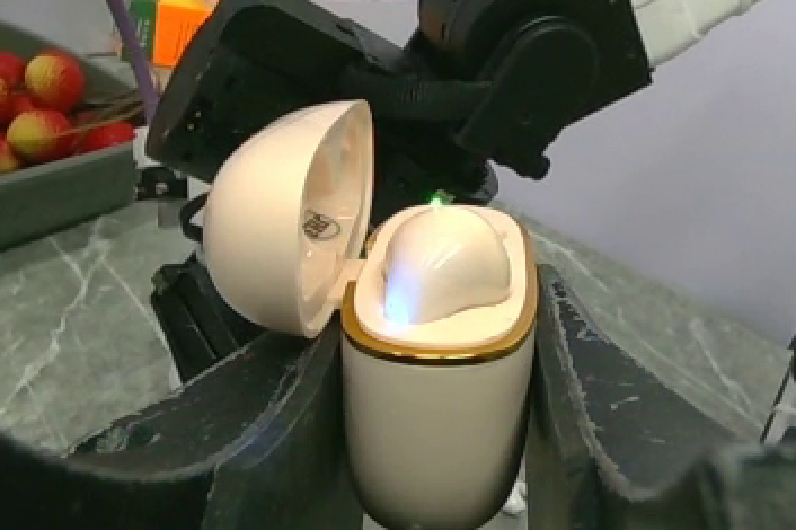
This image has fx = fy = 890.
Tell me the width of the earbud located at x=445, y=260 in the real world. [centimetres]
1.4 cm
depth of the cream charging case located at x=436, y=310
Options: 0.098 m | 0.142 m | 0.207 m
0.098 m
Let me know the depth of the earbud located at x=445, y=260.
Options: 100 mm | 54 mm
100 mm
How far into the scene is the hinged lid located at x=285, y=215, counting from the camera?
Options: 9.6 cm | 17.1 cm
9.6 cm
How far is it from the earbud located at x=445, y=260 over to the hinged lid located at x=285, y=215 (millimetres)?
18 mm
